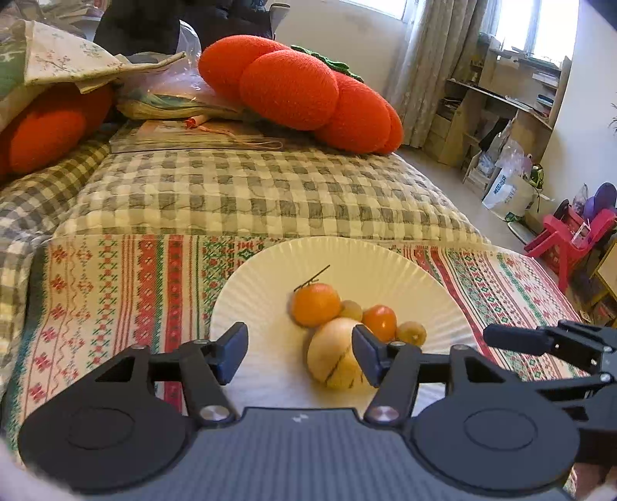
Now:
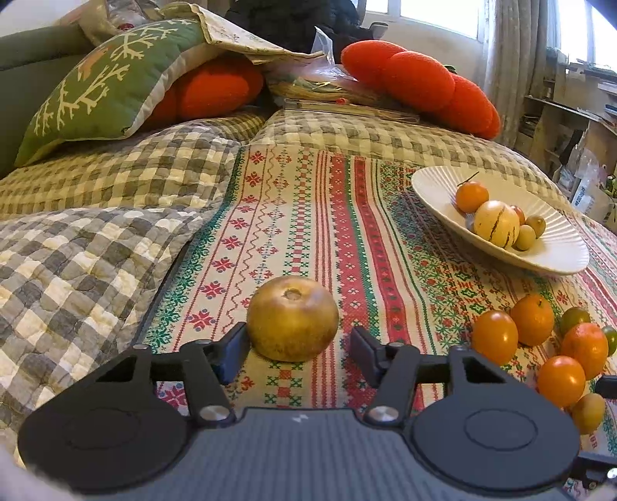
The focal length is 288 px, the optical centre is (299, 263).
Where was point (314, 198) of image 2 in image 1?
[120, 305]
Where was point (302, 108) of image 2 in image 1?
[137, 144]
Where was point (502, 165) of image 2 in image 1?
[390, 210]
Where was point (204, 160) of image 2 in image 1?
[1, 285]
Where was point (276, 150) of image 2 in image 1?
[76, 244]
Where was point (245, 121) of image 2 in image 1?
[83, 160]
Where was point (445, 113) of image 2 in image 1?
[323, 132]
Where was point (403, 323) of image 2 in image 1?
out of view
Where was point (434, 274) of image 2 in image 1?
hidden
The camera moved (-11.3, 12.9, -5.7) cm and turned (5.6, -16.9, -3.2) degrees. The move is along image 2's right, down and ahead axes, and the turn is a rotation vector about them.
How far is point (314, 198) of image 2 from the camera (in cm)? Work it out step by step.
In image 1: (120, 305)
Lens distortion: too large to triangulate
Estimated depth ≈ 31.7 cm
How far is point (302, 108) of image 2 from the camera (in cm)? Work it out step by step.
In image 1: (137, 144)
Lens distortion: too large to triangulate
Estimated depth ≈ 44.1 cm
